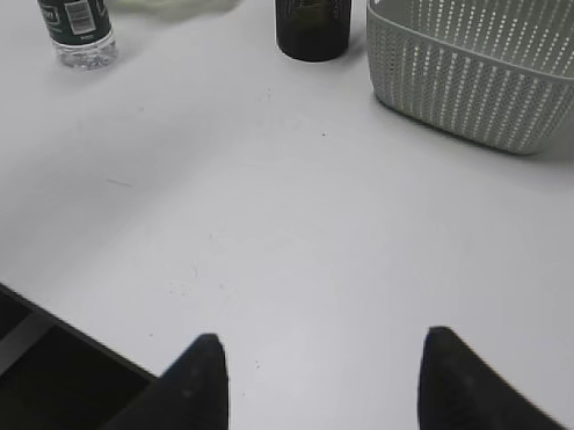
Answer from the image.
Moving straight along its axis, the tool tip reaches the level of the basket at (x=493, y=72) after 35.7 cm.
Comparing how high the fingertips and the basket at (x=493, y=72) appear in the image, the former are lower.
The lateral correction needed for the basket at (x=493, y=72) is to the right.
